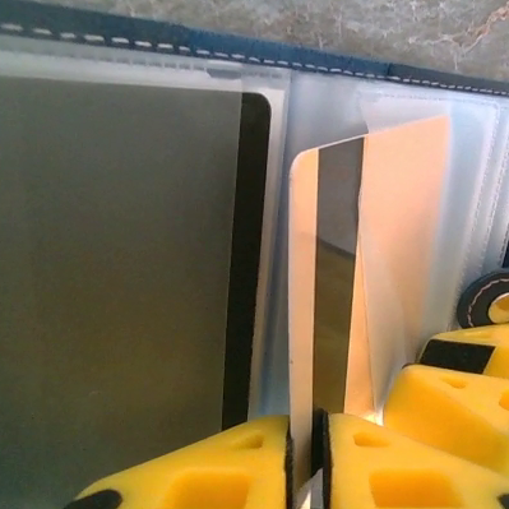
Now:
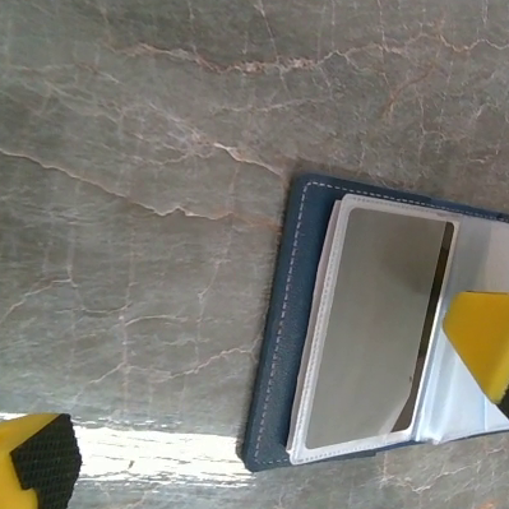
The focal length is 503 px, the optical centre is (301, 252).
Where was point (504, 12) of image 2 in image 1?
out of view
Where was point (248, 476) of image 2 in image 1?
out of view
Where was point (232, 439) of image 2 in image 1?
out of view
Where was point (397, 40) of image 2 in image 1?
out of view
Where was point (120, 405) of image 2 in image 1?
out of view
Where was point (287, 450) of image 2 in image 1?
out of view
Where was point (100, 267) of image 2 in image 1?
out of view
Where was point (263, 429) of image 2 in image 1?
out of view
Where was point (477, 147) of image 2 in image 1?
out of view
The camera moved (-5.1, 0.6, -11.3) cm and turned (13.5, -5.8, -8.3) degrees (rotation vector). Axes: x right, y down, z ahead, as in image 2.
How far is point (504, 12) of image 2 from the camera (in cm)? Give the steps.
Same point in image 1: out of view, so can't triangulate
Estimated depth ≈ 19.5 cm
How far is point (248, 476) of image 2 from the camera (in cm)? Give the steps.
Same point in image 1: out of view, so can't triangulate
Estimated depth ≈ 17.8 cm
